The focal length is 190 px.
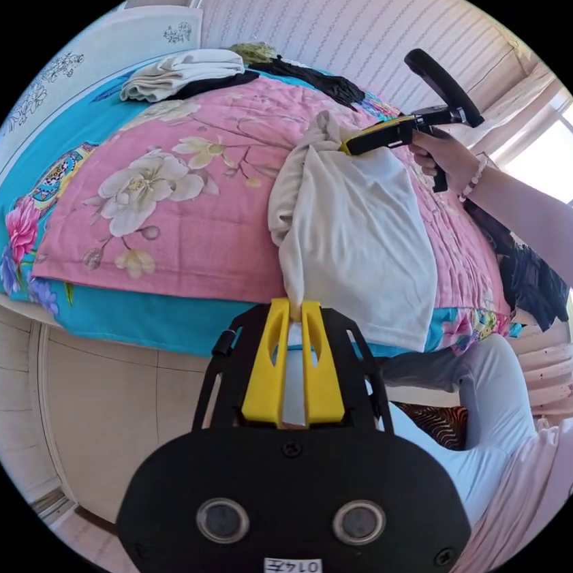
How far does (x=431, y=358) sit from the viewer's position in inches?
22.75

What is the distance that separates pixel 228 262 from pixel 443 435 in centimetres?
54.0

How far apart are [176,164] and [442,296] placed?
0.472 m

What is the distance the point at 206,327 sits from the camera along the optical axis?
7.86 inches

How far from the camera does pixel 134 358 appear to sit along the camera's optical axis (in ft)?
1.874

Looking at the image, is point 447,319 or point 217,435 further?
point 447,319

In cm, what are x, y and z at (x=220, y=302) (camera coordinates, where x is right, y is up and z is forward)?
(-6.9, -1.6, 19.4)

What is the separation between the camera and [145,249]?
168 millimetres

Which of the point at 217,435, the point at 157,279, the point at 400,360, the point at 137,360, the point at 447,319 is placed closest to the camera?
the point at 217,435

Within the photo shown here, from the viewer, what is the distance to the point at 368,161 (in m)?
0.250

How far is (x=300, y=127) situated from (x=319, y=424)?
18.46 inches

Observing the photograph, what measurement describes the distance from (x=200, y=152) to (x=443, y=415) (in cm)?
70.0

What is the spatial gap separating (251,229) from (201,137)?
189 mm

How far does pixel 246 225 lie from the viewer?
0.207m

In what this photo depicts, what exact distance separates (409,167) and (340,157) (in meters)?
0.477

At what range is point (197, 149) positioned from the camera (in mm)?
217

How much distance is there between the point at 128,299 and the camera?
16.9 centimetres

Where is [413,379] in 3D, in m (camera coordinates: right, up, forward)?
(0.537, -0.392, 0.645)

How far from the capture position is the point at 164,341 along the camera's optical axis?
200mm

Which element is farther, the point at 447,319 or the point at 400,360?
the point at 400,360

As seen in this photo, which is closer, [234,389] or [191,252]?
[234,389]

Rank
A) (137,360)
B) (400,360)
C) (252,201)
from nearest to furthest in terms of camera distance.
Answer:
(252,201) → (137,360) → (400,360)

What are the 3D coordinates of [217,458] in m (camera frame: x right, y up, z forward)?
(-0.021, -0.049, 0.040)
